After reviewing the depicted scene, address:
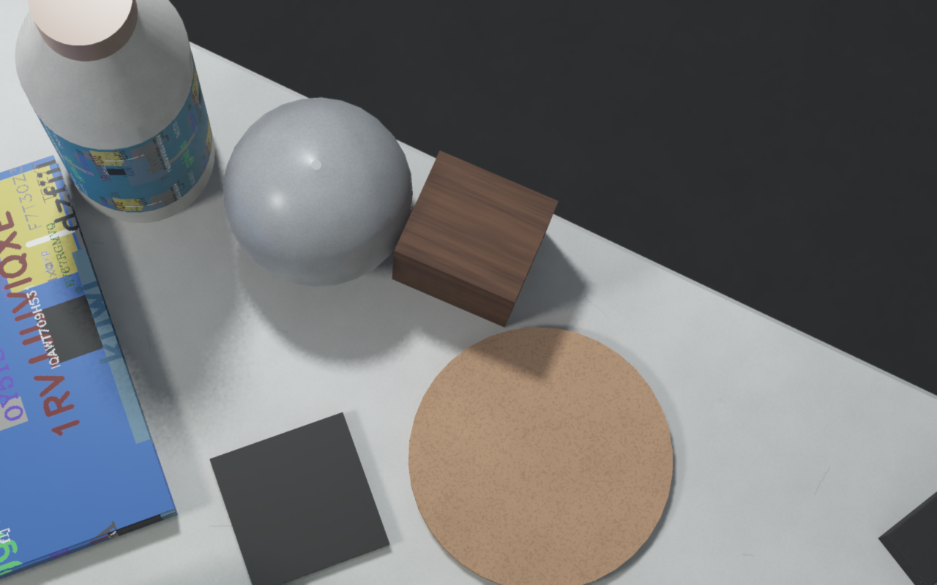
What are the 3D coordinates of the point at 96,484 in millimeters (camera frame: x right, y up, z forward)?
(-130, -67, 619)

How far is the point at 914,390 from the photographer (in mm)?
656

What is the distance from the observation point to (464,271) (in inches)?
24.11

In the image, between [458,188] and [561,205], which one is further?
[561,205]

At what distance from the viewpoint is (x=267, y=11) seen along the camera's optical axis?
1.425 metres

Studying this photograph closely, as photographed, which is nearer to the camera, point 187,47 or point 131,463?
point 187,47

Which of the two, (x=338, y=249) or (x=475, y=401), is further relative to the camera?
(x=475, y=401)

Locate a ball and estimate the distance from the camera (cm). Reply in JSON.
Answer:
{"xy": [318, 192], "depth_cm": 59.2}

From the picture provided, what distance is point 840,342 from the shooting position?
1392 mm

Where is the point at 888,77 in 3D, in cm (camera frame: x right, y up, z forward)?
(34.3, 17.6, 144.5)

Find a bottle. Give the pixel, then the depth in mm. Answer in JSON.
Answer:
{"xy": [118, 102], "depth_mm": 542}

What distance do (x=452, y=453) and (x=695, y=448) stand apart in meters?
0.089

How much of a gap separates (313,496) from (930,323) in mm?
879

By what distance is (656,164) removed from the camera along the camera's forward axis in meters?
1.416

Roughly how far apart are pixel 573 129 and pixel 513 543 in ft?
2.695

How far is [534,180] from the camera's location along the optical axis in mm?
1407

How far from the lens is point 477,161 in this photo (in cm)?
140.8

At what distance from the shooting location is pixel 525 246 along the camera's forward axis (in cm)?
61.6

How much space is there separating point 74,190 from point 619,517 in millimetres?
233
